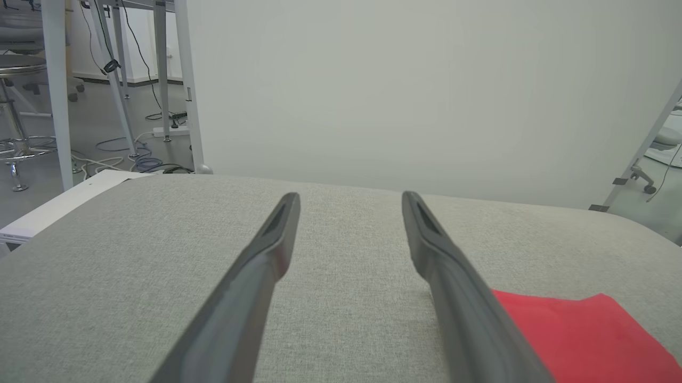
deeper of the surface at 131,206 and the surface at 150,122 = surface at 150,122
larger camera distance the surface at 599,174 or the surface at 111,364 = surface at 599,174
depth reading for the surface at 325,122 (centimetres) = 67
